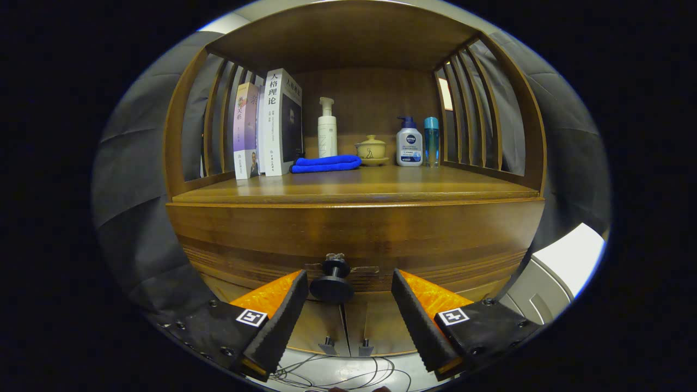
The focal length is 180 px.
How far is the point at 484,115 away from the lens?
24.0 centimetres

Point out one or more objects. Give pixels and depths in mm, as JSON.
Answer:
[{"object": "drawer", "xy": [354, 239], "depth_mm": 162}, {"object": "folded blue cloth", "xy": [326, 163], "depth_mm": 339}, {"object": "tall white pump bottle", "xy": [326, 130], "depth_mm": 375}, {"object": "saucer", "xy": [375, 162], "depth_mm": 403}, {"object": "round blue brand badge", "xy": [410, 138], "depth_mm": 382}, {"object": "countertop", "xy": [381, 188], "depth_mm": 181}]

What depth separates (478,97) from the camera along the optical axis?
23.2cm

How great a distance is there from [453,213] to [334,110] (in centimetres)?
46.7

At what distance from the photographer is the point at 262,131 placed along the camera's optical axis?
0.305 m

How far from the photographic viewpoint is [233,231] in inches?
6.71

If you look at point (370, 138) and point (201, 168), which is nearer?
point (201, 168)

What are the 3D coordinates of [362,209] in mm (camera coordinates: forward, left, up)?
(153, -9, -7)

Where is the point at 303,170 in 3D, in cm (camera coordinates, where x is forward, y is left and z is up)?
(32.6, 9.4, 7.2)

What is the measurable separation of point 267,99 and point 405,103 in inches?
15.17

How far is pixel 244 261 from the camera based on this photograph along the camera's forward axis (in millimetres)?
184

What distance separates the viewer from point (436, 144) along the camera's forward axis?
386 mm

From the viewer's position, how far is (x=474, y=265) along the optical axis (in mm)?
171

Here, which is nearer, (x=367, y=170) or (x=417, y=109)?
(x=367, y=170)

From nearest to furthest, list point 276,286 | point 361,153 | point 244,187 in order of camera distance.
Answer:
1. point 276,286
2. point 244,187
3. point 361,153

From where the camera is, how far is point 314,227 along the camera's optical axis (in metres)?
0.161

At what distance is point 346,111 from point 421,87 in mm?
264

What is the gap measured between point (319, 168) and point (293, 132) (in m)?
0.144
